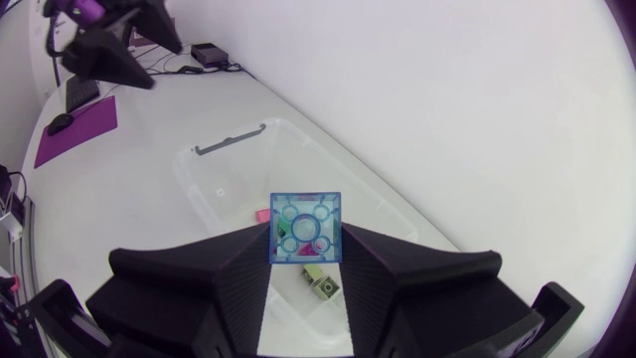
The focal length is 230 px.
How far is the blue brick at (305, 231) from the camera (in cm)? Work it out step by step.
Physical size ≈ 3.2 cm
Opposite edges: (305, 193), (305, 263)
Size in pixels = 263 − 193 = 70 px
Distance from the camera = focal length × physical size / size in pixels = 230 × 3.2 / 70 = 10.5 cm
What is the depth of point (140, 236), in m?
0.314
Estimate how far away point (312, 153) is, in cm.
33.4
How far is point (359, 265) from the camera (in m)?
0.068
